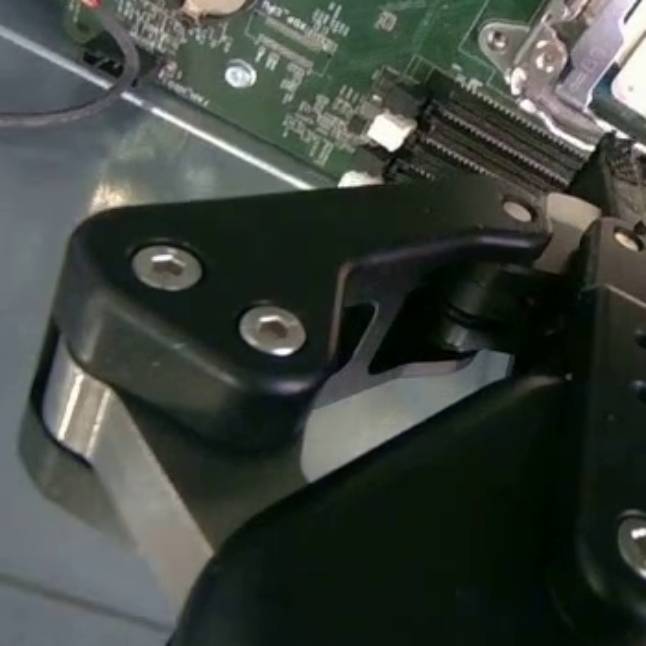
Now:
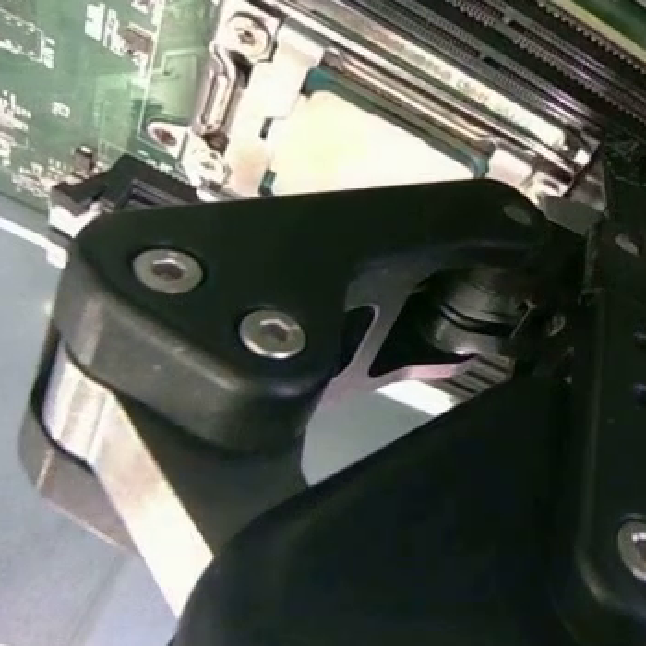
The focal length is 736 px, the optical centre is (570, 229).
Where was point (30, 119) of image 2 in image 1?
[345, 37]
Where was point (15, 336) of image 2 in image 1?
hidden
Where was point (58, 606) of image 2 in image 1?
hidden
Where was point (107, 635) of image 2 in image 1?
hidden
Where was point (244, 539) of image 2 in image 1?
on the gripper
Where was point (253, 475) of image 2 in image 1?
on the gripper
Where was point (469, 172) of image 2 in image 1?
out of view
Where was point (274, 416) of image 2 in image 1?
on the gripper
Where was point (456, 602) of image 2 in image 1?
on the gripper
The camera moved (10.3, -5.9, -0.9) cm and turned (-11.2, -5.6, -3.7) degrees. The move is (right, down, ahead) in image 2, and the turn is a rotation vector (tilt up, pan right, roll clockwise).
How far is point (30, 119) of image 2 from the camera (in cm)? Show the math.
In image 1: (345, 37)
Lens distortion: too large to triangulate
Depth by eye ~ 18.4 cm
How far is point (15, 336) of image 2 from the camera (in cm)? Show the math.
In image 1: hidden, so can't triangulate
Depth by eye ~ 19.8 cm
